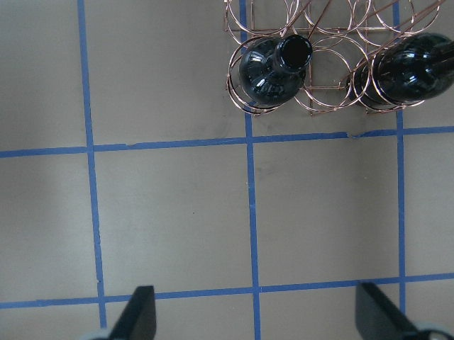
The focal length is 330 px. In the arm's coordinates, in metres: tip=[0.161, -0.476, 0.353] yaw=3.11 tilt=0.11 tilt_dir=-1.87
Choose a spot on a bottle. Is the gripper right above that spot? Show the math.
Bottle: pixel (273, 64)
Going straight down, the gripper lands at: (230, 206)
Gap right in the picture ≈ 0.033 m
Gap up in the picture ≈ 0.149 m
Picture right, in the arm's axes = (cos(yaw), sin(yaw)) = (cos(3.11), sin(3.11)) = (-1.000, 0.032)
Picture up, in the arm's axes = (-sin(yaw), cos(yaw)) = (-0.032, -1.000)
Move = gap right × picture right + gap up × picture up = 0.033 × (-1.000, 0.032) + 0.149 × (-0.032, -1.000) = (-0.038, -0.148) m
New position = tip + move = (0.161, -0.476) + (-0.038, -0.148) = (0.123, -0.624) m
Length of the move = √((-0.038)² + (-0.148)²) = 0.153 m
Lined up (within 0.02 m)? 0.153 ≥ 0.02, so no
